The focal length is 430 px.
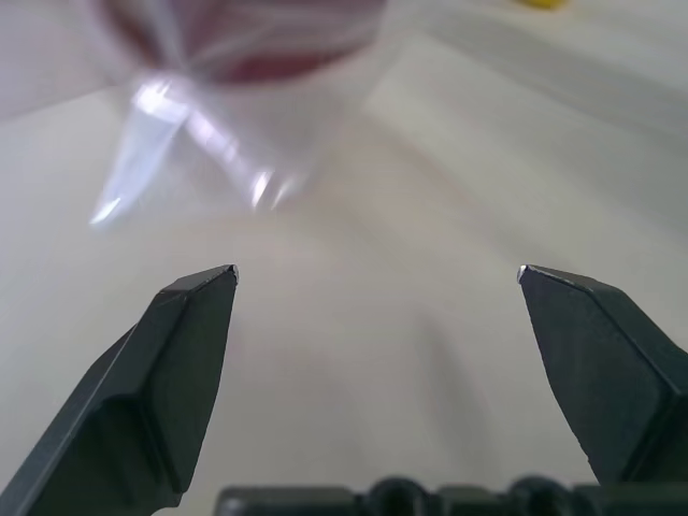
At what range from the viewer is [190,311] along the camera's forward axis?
7.4 cm

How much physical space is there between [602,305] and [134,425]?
0.078 metres

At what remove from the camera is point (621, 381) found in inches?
2.64

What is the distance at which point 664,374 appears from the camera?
60 millimetres

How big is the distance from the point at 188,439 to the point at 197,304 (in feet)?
0.076

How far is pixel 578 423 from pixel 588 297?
23 mm

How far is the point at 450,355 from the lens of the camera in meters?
0.135

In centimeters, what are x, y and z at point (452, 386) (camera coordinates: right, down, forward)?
(3.2, 3.8, 12.7)

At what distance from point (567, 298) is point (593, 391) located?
1.8 centimetres

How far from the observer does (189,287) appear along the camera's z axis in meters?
0.079

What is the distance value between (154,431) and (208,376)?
20 millimetres

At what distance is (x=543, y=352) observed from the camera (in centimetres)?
9.0

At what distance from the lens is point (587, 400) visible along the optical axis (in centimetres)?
7.5

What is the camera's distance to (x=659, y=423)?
61 millimetres

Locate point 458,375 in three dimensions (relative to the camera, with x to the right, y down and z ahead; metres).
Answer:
(0.035, 0.035, 0.129)

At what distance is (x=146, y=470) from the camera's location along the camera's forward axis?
6.4 cm

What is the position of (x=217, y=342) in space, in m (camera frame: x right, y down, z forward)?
(-0.027, 0.017, 0.089)
